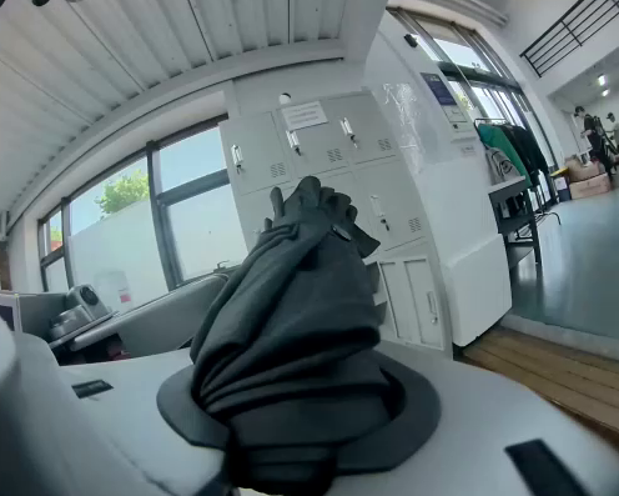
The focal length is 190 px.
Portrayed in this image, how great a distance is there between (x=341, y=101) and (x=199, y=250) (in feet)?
5.016

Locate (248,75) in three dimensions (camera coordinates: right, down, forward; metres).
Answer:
(-0.535, -1.539, 1.244)

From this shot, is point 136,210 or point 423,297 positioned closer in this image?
point 423,297

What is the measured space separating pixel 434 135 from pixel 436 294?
4.942 feet

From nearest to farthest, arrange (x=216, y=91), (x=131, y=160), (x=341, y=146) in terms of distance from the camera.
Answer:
1. (x=341, y=146)
2. (x=216, y=91)
3. (x=131, y=160)

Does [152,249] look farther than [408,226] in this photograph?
Yes

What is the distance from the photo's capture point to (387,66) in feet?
4.440

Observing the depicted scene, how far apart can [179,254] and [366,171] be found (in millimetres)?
1608

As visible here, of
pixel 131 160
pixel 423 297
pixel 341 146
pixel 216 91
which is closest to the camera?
pixel 423 297

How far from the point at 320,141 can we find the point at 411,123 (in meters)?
1.125

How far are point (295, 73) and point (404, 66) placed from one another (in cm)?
121.7

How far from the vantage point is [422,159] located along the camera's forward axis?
4.337 feet

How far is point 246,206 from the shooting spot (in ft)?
2.681

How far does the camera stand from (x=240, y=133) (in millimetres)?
814

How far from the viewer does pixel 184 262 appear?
4.791ft

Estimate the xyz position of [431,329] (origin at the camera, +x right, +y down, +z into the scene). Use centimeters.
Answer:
(51.2, 35.0, 70.2)

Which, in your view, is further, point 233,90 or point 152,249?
point 152,249

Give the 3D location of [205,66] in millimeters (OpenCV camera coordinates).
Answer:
(-921, -1593, 1092)

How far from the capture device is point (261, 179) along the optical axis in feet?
2.699

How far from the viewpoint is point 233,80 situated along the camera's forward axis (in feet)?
4.047

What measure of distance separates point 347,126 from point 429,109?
1287 mm

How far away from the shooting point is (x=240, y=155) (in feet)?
2.670

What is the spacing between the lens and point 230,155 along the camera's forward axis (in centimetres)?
80.9
